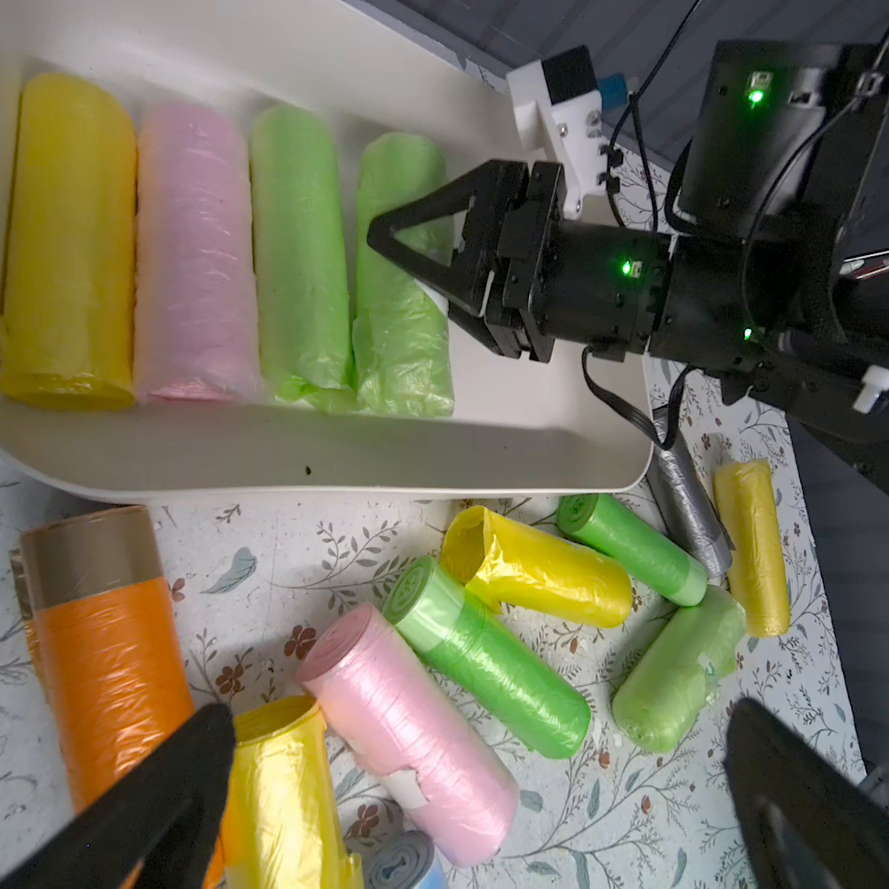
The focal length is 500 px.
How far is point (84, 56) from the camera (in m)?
0.253
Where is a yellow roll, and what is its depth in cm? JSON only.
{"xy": [740, 479], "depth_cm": 49.7}
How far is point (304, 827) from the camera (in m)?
0.208
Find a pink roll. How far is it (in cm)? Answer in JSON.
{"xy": [404, 730], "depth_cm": 24.0}
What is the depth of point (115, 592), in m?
0.194
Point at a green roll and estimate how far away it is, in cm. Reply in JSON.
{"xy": [444, 621], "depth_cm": 27.2}
